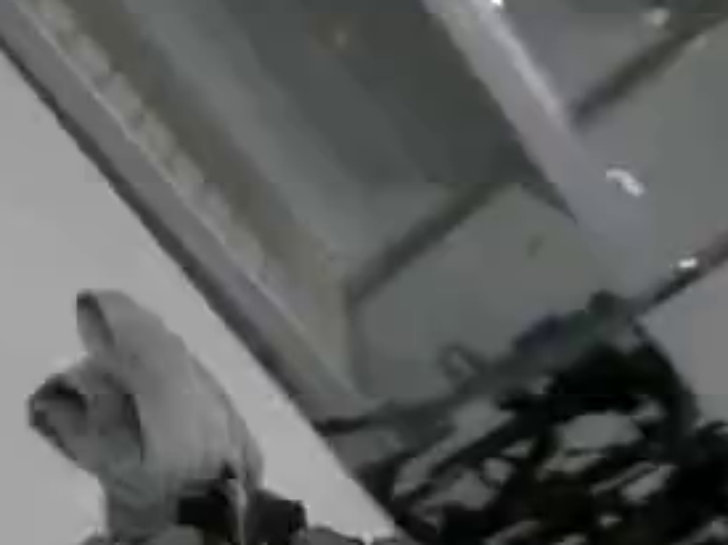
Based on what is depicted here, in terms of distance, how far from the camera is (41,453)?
343mm

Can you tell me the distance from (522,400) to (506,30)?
544 mm

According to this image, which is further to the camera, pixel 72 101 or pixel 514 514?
pixel 514 514

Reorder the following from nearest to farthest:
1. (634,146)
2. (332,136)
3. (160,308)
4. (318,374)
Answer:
(160,308) → (318,374) → (332,136) → (634,146)

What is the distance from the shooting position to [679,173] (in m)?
1.66

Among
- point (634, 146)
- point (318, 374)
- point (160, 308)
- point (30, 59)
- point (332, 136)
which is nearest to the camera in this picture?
point (160, 308)

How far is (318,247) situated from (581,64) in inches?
18.47

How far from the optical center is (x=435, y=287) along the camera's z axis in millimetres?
1232

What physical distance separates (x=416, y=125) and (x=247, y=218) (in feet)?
1.08

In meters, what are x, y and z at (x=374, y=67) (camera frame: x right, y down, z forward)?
(0.009, -0.297, 1.306)

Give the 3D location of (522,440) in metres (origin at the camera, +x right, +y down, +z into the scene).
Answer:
(0.207, 0.228, 1.240)

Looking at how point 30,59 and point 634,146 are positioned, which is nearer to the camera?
point 30,59

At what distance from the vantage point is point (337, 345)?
1.16 m

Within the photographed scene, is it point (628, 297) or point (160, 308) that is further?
point (628, 297)

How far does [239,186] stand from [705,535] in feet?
3.45

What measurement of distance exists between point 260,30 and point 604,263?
1.924ft

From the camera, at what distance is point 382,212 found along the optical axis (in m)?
1.38

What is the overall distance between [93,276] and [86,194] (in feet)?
0.27

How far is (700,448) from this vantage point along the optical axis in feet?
4.31

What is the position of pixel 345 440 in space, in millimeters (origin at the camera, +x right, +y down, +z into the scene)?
(-25, 196, 1030)

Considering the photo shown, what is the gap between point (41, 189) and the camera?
1.613 feet

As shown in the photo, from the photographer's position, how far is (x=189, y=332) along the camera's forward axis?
1.849 feet

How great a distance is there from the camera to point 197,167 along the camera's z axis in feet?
3.57
